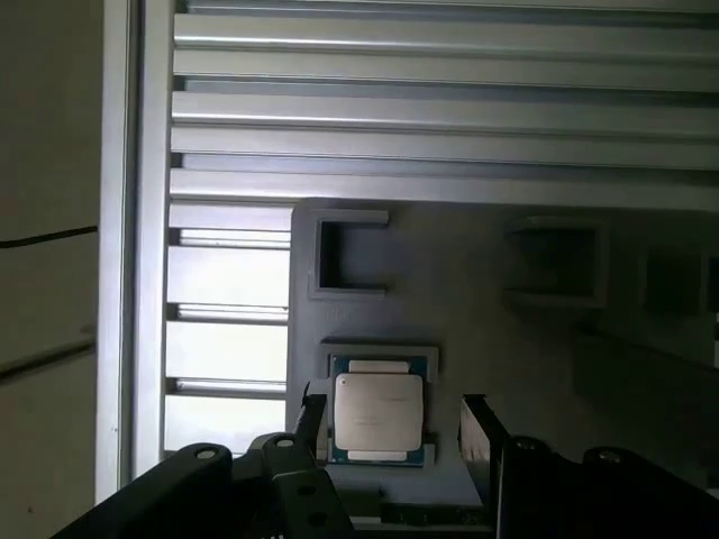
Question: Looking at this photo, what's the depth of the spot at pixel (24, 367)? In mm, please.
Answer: Approx. 1076 mm.

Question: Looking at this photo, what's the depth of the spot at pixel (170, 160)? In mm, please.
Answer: Approx. 232 mm.

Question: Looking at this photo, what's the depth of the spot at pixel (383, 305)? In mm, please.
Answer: Approx. 224 mm.

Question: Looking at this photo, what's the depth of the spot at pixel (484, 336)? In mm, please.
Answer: Approx. 224 mm.

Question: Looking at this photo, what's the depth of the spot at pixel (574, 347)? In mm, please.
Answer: Approx. 223 mm.

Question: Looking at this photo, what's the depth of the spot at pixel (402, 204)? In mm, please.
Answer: Approx. 226 mm.

